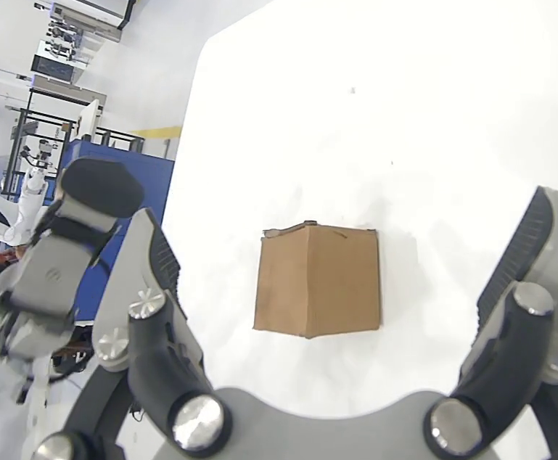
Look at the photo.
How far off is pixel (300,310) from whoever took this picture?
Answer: Approximately 27.6 cm.
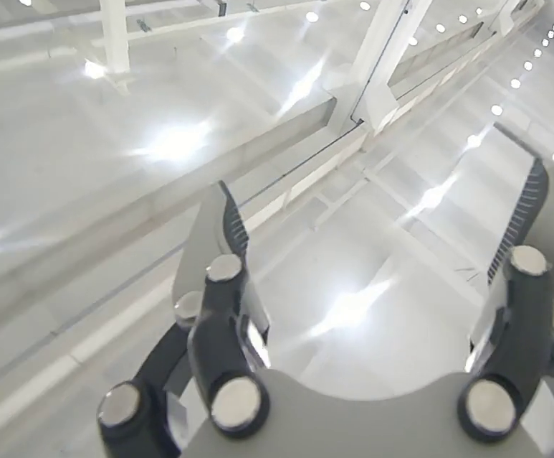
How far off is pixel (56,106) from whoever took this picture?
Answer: Approximately 418.7 cm.
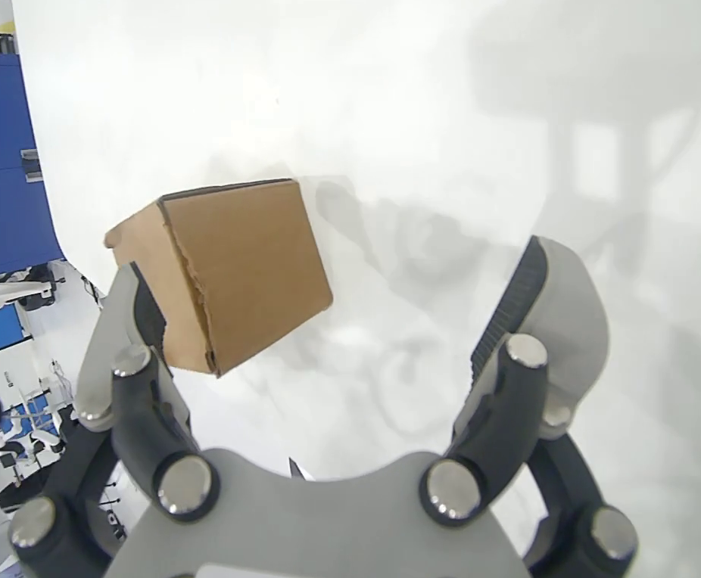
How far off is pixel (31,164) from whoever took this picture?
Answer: Approximately 91.8 cm.
